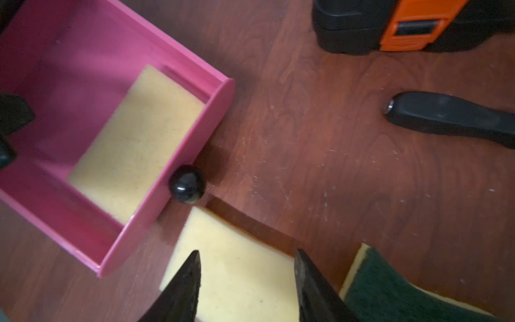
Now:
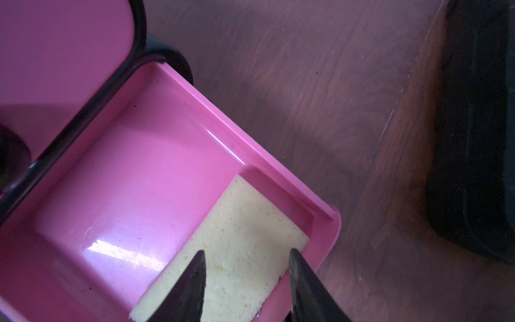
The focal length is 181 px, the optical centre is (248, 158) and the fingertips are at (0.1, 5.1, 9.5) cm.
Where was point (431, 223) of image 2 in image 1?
[322, 47]
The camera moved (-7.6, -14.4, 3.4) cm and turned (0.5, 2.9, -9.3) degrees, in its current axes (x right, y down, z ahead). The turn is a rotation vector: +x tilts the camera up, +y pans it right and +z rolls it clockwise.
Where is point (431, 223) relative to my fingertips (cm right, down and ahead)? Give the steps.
Same point in image 1: (322, 47)
Lens distortion: small, but non-square pixels can throw off triangulation
Depth ≈ 15.2 cm
Right of the camera ≈ 15.4 cm
Down from the camera ≈ 5.1 cm
Offset = (right, down, depth) − fingertips = (15.4, 5.1, 15.2) − (0.1, 5.1, 9.5) = (15.3, 0.0, 5.7) cm
If I closed now, would that point be between the fingertips? no
